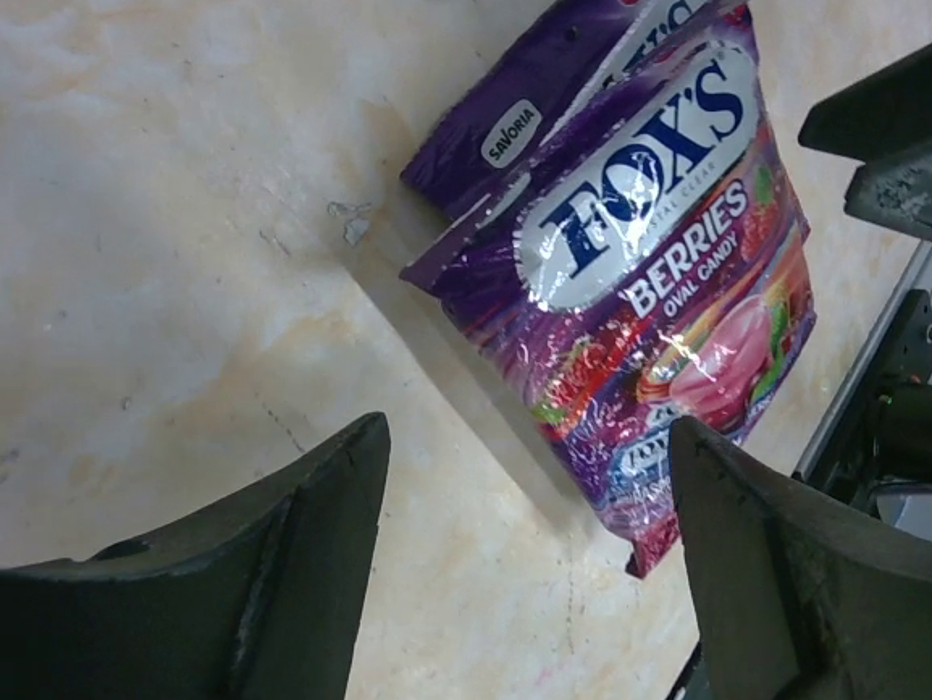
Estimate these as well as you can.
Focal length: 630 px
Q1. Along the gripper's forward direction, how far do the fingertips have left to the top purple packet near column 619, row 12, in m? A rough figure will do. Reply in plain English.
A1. The axial distance from the jaws to the top purple packet near column 619, row 12 is 0.13 m.

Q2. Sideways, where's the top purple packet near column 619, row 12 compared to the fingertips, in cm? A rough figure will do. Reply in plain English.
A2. Relative to the jaws, the side-to-side position of the top purple packet near column 619, row 12 is 3 cm right.

